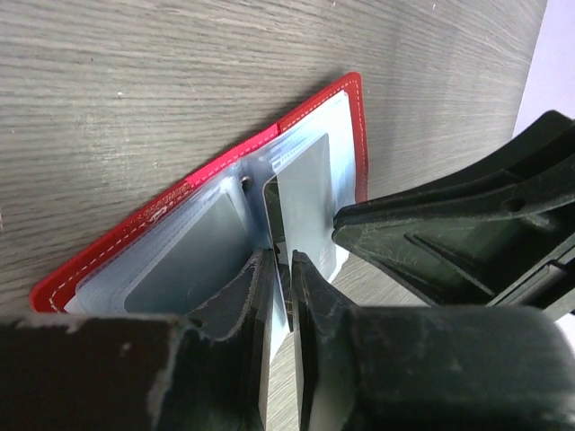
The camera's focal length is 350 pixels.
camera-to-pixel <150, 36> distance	102 mm
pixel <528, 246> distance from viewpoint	156 mm
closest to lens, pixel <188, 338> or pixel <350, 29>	pixel <188, 338>
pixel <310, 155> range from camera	154 mm
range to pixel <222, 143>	132 mm
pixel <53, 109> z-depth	89 mm
